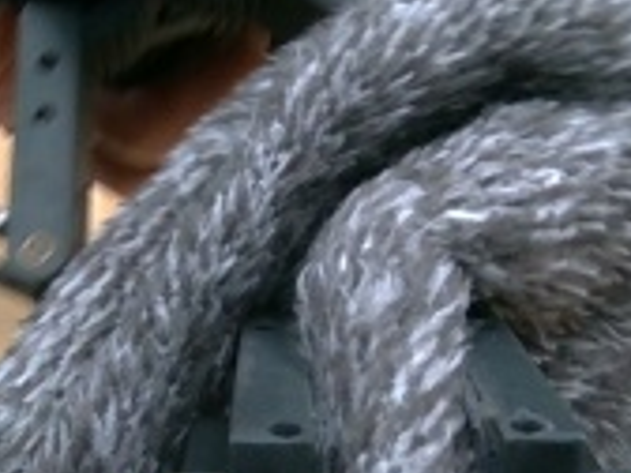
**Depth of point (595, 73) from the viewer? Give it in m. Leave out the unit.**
0.090

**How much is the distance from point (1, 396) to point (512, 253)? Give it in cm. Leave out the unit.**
5.6

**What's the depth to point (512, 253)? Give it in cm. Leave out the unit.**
8.7

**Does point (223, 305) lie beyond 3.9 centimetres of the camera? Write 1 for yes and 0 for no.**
1

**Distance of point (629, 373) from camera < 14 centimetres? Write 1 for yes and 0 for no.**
1

